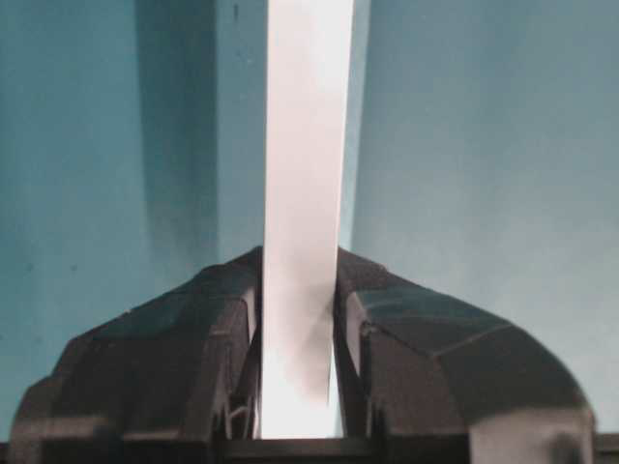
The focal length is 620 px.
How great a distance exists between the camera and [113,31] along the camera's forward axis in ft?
0.845

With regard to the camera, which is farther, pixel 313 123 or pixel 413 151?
pixel 413 151

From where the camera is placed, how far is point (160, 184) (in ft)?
0.922

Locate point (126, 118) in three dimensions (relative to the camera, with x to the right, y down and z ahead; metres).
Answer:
(-0.076, -0.048, 0.271)

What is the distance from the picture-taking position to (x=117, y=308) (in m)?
0.293

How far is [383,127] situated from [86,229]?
0.144m

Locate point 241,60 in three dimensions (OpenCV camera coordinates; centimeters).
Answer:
(-2.4, -7.2, 26.3)

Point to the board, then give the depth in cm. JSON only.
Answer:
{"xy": [305, 145], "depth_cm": 11.7}

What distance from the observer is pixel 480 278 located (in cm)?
29.2

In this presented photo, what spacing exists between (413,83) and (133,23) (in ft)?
0.398

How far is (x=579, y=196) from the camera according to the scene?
28.1 centimetres

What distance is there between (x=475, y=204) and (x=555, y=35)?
0.080 meters

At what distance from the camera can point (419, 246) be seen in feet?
0.950

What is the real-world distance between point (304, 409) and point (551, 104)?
197 millimetres

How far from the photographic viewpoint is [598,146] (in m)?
0.274

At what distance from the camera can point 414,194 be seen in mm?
283

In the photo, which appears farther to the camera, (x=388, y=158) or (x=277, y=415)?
(x=388, y=158)
